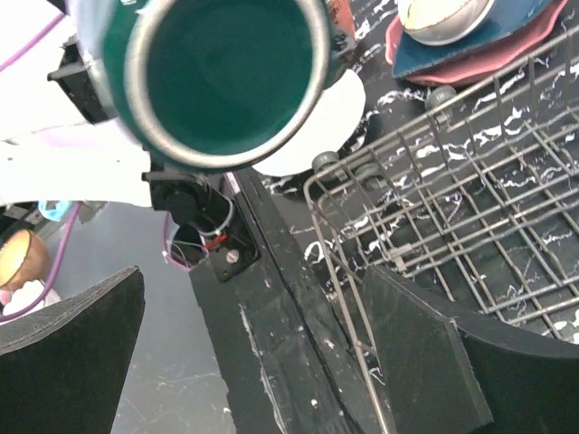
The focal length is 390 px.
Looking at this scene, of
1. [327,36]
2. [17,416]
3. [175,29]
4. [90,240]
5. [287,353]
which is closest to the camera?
[17,416]

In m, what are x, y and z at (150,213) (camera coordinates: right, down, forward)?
(-0.247, -0.006, 0.680)

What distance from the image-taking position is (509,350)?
0.220ft

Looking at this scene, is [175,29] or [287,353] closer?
[175,29]

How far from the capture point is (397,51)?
497 mm

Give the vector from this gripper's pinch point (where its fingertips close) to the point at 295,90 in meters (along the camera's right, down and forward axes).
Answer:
(0.015, -0.066, -0.007)

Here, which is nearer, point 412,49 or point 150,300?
point 412,49

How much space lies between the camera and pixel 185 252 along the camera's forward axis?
1.921ft

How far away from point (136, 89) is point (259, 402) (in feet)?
1.266

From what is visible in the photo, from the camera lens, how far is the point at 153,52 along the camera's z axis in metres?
0.112

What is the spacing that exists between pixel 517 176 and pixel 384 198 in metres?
0.131

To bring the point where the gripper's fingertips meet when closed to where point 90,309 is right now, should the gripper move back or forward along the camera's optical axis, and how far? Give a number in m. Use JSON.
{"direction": "back", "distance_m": 0.052}

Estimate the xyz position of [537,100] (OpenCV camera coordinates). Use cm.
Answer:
(25.5, -12.0, 42.1)

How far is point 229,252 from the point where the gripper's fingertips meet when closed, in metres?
0.393

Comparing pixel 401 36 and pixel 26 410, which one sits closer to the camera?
pixel 26 410

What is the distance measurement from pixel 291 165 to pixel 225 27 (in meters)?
0.393

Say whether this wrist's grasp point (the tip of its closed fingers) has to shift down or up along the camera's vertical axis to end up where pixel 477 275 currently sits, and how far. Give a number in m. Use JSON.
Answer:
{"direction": "down", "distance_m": 0.033}

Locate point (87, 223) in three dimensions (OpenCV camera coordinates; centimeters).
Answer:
(-41.8, 1.4, 77.8)

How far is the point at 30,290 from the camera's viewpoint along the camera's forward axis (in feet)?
2.213

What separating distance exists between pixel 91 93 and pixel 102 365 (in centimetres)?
30.1

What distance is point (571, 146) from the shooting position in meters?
0.384

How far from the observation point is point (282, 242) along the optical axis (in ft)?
1.660

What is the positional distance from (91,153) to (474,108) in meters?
0.443

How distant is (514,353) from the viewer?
6.5 cm

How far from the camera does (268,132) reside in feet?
0.483

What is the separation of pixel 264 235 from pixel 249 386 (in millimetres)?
190

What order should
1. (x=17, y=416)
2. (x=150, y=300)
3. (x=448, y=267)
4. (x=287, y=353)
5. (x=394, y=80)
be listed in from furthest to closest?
1. (x=150, y=300)
2. (x=394, y=80)
3. (x=287, y=353)
4. (x=448, y=267)
5. (x=17, y=416)
